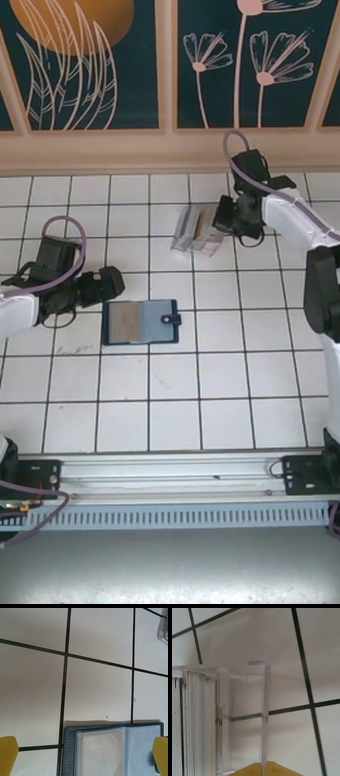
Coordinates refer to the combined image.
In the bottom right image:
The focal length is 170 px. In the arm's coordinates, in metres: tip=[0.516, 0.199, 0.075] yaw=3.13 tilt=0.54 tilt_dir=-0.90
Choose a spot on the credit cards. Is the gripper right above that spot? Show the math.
Credit cards: at (188, 734)
Going straight down, the gripper lands at: (286, 745)
Gap right in the picture ≈ -0.060 m
Gap up in the picture ≈ 0.016 m
Picture right, in the arm's axes = (cos(yaw), sin(yaw)) = (cos(3.13), sin(3.13)) = (-1.000, 0.012)
Picture up, in the arm's axes = (-sin(yaw), cos(yaw)) = (-0.012, -1.000)
Move = gap right × picture right + gap up × picture up = -0.060 × (-1.000, 0.012) + 0.016 × (-0.012, -1.000) = (0.060, -0.017) m
Target = tip + move = (0.516, 0.199) + (0.060, -0.017) = (0.576, 0.182) m
Length of the move = √(0.060² + (-0.017)²) = 0.062 m
Lined up (within 0.02 m)? 0.062 ≥ 0.02, so no
